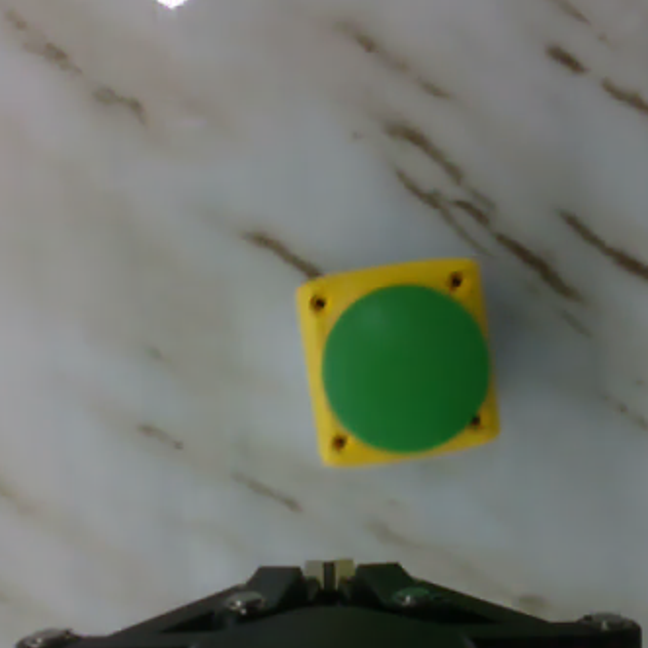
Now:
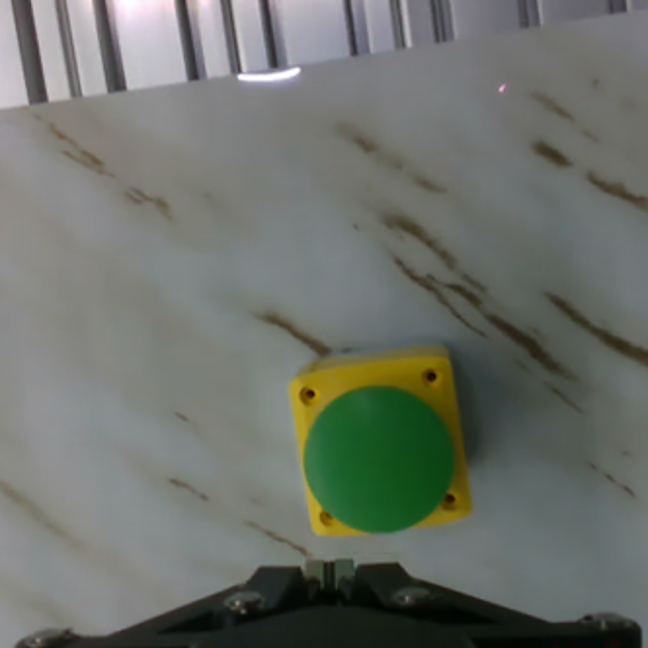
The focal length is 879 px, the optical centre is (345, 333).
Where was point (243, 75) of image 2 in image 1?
out of view
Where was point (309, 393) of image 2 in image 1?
[319, 302]
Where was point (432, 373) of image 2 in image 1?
[457, 278]
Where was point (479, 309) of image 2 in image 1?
[487, 228]
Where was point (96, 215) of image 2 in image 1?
[57, 119]
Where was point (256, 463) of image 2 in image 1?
[241, 403]
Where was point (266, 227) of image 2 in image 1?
[254, 135]
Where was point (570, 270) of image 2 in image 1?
[584, 185]
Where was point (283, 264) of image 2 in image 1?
[274, 177]
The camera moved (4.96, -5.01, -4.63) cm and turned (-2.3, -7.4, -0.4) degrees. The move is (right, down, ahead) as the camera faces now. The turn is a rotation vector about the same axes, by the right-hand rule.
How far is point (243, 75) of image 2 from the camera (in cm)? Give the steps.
Same point in image 1: out of view, so can't triangulate
Depth by eye ≈ 42.3 cm
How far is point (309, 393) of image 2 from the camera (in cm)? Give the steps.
Same point in image 1: (319, 302)
Lens distortion: small
Corrected for the turn = (319, 302) rotated by (2.3, 7.4, 0.4) degrees = (433, 267)
Disparity in y = 267 - 393 = -126 px
Pixels from centre = 267 - 333 = -66 px
Depth = (focal length · move down - pixels from centre · move ahead) / disparity = (879 · (-5.01) - (-66) · (-4.63)) / (-126) = (-4403.79 - 305.58) / (-126) = -4709.37 / (-126) = 37.4 cm
